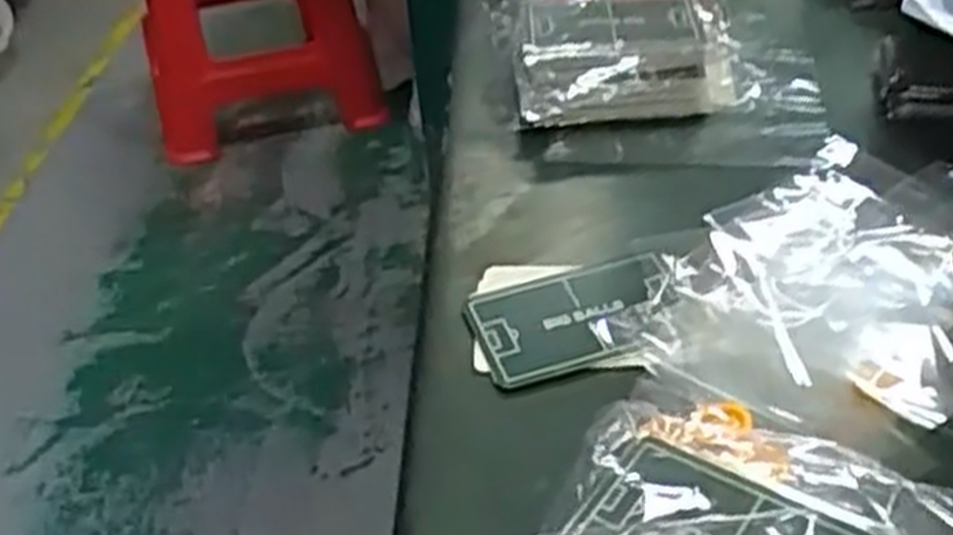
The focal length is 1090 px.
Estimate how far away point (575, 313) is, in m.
0.42
